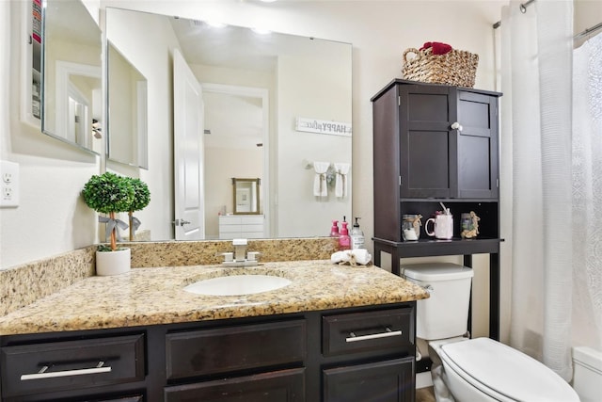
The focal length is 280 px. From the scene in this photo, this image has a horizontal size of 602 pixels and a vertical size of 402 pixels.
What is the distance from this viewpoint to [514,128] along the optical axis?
5.25 feet

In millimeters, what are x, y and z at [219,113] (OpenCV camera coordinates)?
(-415, -447, 1434)

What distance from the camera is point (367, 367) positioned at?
36.9 inches

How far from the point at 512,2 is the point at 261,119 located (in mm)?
1630

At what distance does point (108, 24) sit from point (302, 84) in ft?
3.13

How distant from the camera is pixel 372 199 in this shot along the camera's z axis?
5.39ft

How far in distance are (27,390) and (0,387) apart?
62mm

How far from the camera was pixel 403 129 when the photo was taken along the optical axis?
4.61 feet

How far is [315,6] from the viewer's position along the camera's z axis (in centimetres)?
157

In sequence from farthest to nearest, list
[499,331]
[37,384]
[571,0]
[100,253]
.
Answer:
[499,331]
[571,0]
[100,253]
[37,384]

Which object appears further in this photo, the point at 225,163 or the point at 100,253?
the point at 225,163

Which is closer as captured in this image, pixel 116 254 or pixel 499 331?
pixel 116 254

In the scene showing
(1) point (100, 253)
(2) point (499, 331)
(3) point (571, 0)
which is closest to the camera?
(1) point (100, 253)

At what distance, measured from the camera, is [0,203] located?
0.74 metres

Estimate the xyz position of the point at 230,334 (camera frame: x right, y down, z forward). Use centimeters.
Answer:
(-20, 39, 82)

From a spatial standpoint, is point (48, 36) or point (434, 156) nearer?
point (48, 36)

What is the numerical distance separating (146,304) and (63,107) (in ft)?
2.51

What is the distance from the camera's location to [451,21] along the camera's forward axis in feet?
5.85

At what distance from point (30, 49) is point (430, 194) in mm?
1649

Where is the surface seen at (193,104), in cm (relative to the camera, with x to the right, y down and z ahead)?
(-54, -49, 142)

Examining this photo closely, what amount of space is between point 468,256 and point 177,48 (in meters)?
2.04

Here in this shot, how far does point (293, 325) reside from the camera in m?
0.87

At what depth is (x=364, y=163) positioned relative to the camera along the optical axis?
5.38 feet
